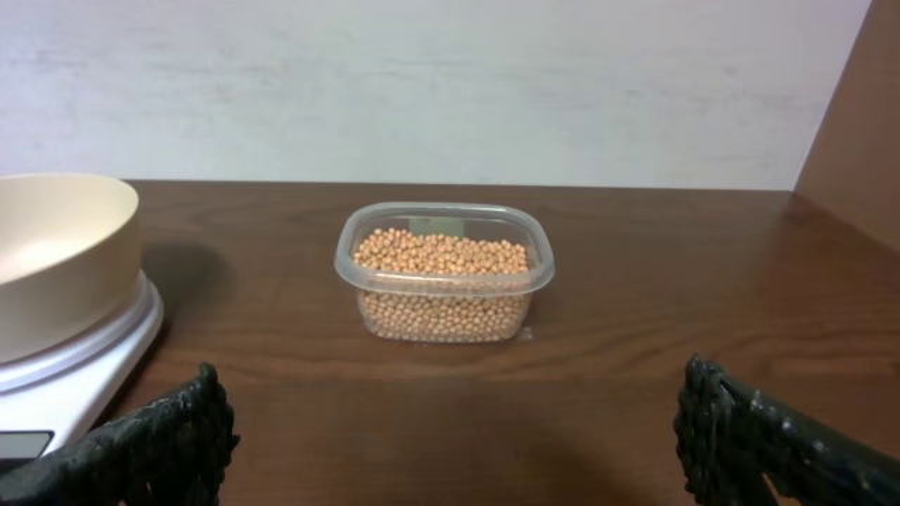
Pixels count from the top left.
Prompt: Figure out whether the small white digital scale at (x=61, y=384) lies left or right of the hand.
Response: Left

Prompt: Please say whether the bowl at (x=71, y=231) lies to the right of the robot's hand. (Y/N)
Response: N

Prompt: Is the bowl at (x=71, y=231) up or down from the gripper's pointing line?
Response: Down

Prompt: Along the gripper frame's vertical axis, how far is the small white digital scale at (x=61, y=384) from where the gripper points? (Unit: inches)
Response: Down: 4.6 inches

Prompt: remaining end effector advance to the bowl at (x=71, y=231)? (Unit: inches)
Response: 9.8 inches

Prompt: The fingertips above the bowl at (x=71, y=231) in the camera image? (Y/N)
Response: N

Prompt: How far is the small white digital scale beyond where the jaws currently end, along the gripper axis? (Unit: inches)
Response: 5.6 inches

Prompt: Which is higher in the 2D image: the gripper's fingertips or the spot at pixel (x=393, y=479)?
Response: The gripper's fingertips

